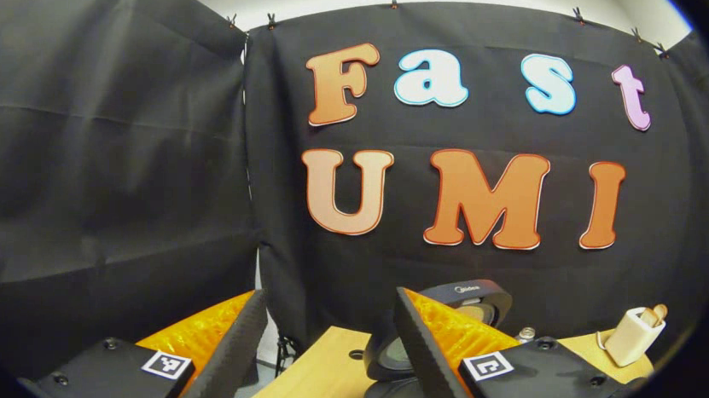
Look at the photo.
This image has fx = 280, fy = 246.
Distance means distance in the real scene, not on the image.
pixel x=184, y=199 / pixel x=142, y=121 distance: 0.29 metres
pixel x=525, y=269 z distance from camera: 0.70 metres
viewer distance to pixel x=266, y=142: 0.97 metres
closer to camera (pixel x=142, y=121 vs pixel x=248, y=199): Pixel x=142, y=121
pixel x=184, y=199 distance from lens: 0.69 metres
